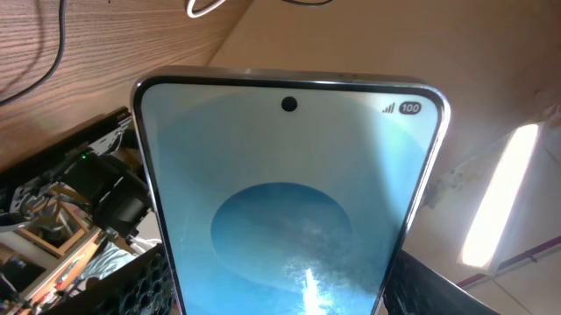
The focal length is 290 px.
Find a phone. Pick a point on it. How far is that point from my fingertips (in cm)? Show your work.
Where the fingertips would meet: at (278, 258), depth ≈ 9.5 cm
Phone: at (289, 154), depth ≈ 7.0 cm
Forward = object depth - fingertip depth = 7.0 - 9.5 = -2.5 cm
Right of the fingertips ≈ 0.3 cm
Down from the fingertips ≈ -3.5 cm
Total distance = sqrt(forward^2 + right^2 + down^2) = sqrt((-2.5)^2 + 0.3^2 + (-3.5)^2) = 4.3 cm
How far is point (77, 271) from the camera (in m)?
1.802
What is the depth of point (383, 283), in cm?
9.1
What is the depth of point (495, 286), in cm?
201.3
